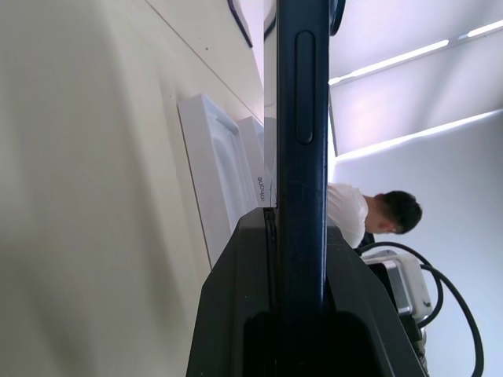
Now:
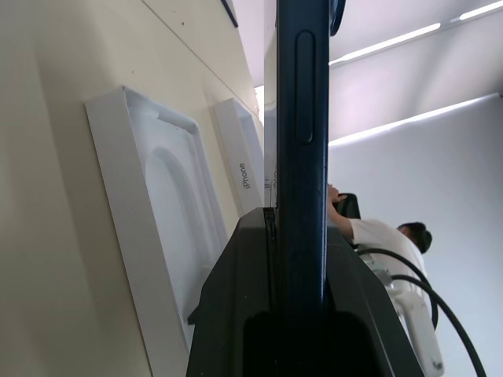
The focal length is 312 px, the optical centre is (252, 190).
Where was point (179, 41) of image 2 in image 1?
[205, 66]
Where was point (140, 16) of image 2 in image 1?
[175, 47]
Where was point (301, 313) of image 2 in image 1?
on the gripper
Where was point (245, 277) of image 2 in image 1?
on the gripper
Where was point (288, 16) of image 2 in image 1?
on the gripper
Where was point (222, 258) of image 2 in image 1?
on the gripper
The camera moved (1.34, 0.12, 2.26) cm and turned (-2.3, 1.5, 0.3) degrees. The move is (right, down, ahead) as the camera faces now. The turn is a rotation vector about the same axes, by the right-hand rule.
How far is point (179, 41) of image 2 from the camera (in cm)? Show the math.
Match in image 1: (205, 66)
Lens distortion: small
Without the rotation = (205, 66) rotated by (2.3, -1.5, -0.3) degrees = (195, 51)
Shift in x = 195 - 179 = 16 px
Pixels from centre = 195 - 252 = -57 px
Depth = (focal length * move right - pixels from centre * move ahead) / shift = (312 * 1.34 - (-57) * 2.26) / 16 = (418.08 - (-128.82)) / 16 = 546.9 / 16 = 34.2 cm
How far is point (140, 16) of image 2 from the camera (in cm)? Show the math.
Match in image 1: (175, 47)
Lens distortion: small
Without the rotation = (175, 47) rotated by (2.3, -1.5, -0.3) degrees = (164, 31)
Shift in x = 164 - 140 = 24 px
Pixels from centre = 164 - 252 = -88 px
Depth = (focal length * move right - pixels from centre * move ahead) / shift = (312 * 1.34 - (-88) * 2.26) / 24 = (418.08 - (-198.88)) / 24 = 616.96 / 24 = 25.7 cm
